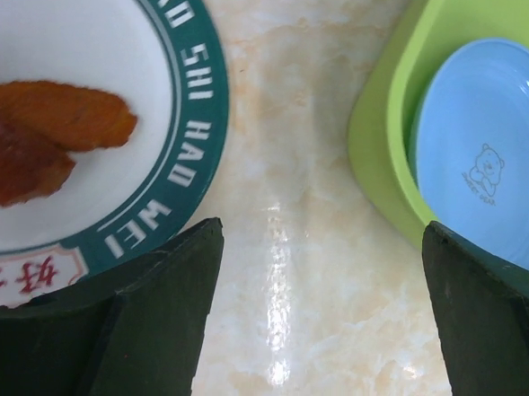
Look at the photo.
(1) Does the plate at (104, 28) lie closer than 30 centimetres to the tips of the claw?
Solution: Yes
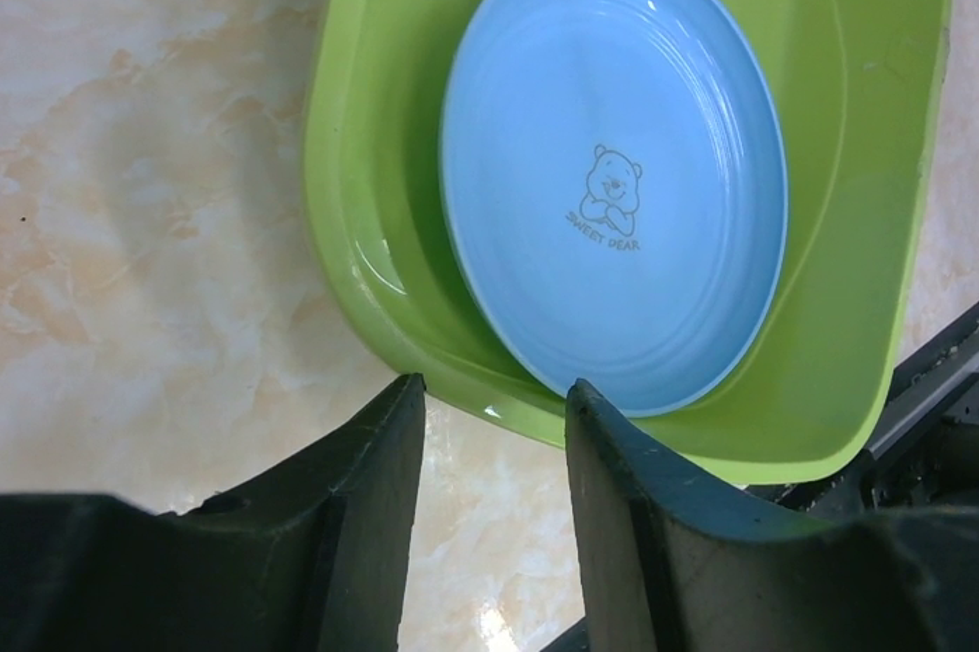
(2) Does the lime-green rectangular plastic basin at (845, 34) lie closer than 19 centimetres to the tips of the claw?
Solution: No
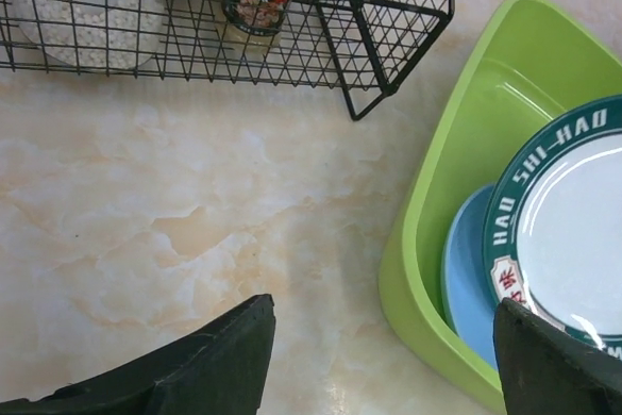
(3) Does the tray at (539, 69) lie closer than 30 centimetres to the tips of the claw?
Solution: No
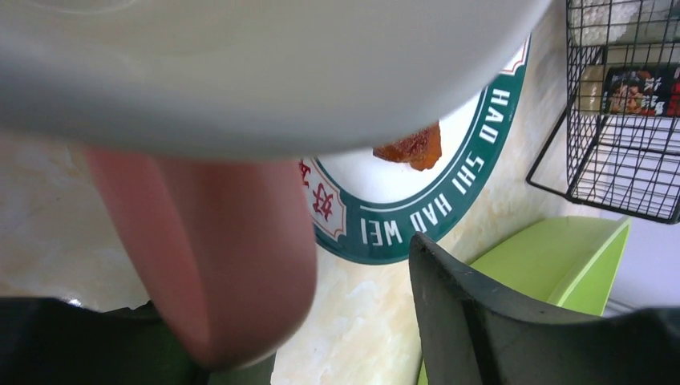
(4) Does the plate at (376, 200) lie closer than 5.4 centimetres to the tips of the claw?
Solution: Yes
